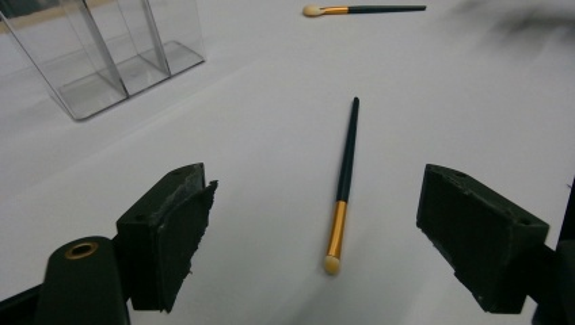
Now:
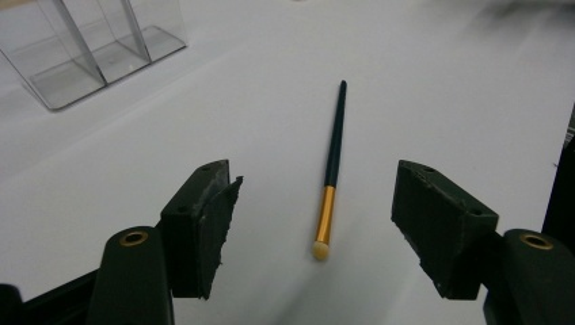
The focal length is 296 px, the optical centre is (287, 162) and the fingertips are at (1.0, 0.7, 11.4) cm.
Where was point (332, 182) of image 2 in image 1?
[344, 197]
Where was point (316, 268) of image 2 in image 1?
[327, 282]
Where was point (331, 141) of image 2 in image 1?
[343, 156]
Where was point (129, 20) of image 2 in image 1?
[152, 35]
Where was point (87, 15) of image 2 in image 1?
[113, 30]
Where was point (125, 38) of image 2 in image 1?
[147, 52]
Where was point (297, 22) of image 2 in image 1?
[313, 38]
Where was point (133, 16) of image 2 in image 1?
[156, 31]
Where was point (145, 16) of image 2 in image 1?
[167, 32]
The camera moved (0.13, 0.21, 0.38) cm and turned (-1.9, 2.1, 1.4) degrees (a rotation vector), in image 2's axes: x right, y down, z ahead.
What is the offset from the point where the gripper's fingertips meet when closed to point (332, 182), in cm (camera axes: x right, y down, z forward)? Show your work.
Same point in image 1: (344, 197)
Lens distortion: small
With the camera's turn undone = (344, 197) rotated by (1.9, -2.1, -1.4) degrees = (333, 186)
Parallax in y = 186 − 182 = 4 px, too small to triangulate
Depth ≈ 17.9 cm
Right of the camera = (x − centre x) × depth ÷ focal length = (332 − 287) × 17.9 ÷ 296 = 2.7 cm
Down from the camera = (y − centre y) × depth ÷ focal length = (182 − 162) × 17.9 ÷ 296 = 1.2 cm
Offset = (right, down, depth) − fingertips = (2.7, 1.2, 17.9) − (1.0, 0.7, 11.4) = (1.7, 0.5, 6.5) cm
Would the fingertips close on that exact spot? no
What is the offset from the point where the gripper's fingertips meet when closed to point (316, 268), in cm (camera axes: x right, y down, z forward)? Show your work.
Same point in image 1: (327, 282)
Lens distortion: small
With the camera's turn undone = (327, 282) rotated by (1.9, -2.1, -1.4) degrees = (318, 269)
Parallax in x = 318 − 316 = 2 px, too small to triangulate
Depth ≈ 15.4 cm
Right of the camera = (x − centre x) × depth ÷ focal length = (316 − 287) × 15.4 ÷ 296 = 1.5 cm
Down from the camera = (y − centre y) × depth ÷ focal length = (268 − 162) × 15.4 ÷ 296 = 5.5 cm
Offset = (right, down, depth) − fingertips = (1.5, 5.5, 15.4) − (1.0, 0.7, 11.4) = (0.5, 4.8, 4.0) cm
Would the fingertips close on that exact spot? no
